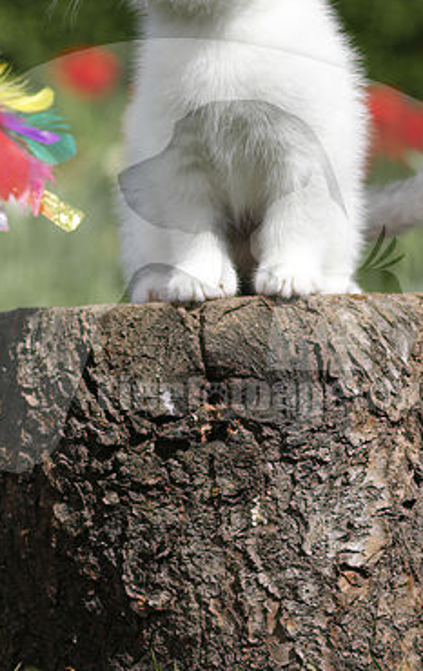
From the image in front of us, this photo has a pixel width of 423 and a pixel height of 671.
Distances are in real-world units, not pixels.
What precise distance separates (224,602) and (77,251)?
54 centimetres

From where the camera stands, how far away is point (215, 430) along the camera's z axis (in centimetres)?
138

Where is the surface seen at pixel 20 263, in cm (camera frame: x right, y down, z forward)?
(-29, -11, 161)

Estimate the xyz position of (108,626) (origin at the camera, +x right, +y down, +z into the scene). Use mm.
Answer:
(-139, 391, 1453)

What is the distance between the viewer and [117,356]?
139 cm

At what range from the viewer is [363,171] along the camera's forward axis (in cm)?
159

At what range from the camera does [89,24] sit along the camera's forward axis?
9.23 ft

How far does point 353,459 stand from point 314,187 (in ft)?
1.21

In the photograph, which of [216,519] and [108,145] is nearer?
[216,519]

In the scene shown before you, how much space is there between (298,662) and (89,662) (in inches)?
11.4

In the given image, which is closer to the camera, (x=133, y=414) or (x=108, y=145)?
(x=133, y=414)

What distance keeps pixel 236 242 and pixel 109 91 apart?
0.57m

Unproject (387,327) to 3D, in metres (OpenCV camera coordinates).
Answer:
(0.23, -0.01, 1.40)

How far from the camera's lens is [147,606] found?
1417mm

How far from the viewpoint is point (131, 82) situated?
5.14 feet

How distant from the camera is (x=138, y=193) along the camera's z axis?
147cm

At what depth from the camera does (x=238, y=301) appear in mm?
1389

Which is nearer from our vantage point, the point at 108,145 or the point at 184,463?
the point at 184,463

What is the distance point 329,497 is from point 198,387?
22 cm

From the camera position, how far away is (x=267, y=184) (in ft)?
4.84

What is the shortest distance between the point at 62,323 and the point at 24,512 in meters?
0.28
